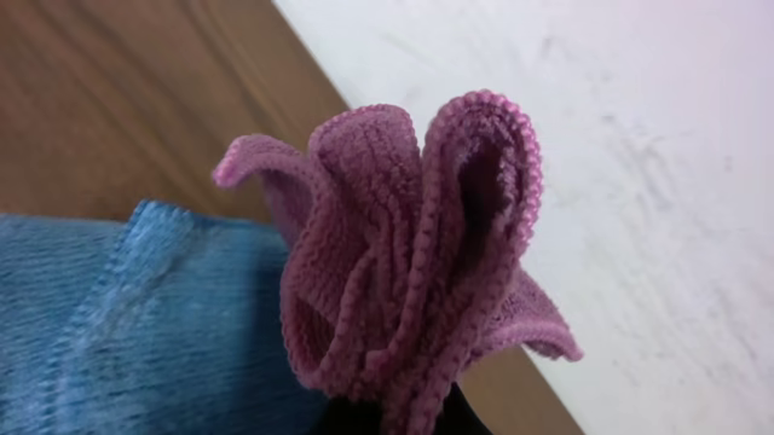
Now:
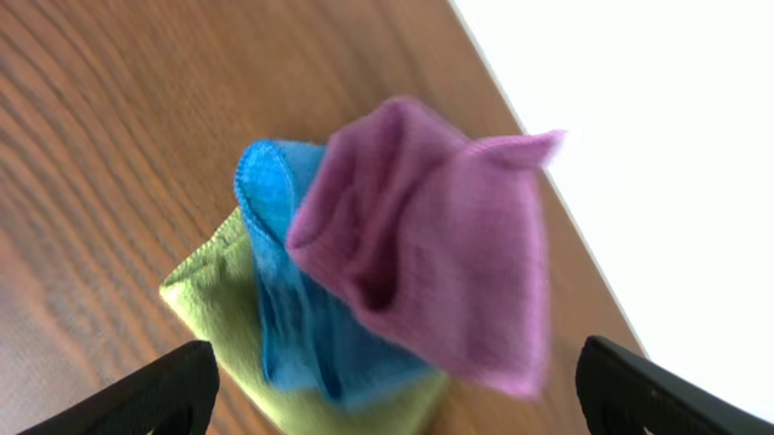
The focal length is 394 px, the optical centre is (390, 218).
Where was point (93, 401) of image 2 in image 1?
on the gripper
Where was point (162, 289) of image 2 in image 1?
out of view
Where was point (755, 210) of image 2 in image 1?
[647, 253]
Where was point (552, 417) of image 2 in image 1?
out of view
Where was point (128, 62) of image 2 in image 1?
out of view
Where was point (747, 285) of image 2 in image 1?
[658, 333]
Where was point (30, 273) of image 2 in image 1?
out of view
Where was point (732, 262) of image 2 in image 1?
[638, 310]
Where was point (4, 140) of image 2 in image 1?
out of view
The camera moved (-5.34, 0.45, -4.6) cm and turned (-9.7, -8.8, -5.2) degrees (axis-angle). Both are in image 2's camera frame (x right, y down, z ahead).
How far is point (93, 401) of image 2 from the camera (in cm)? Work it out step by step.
Same point in image 1: it moves with the camera, so can't triangulate
Depth by eye: about 6.4 cm
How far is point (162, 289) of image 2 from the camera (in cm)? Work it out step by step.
Same point in image 1: out of view, so can't triangulate
Depth by eye: about 19.0 cm
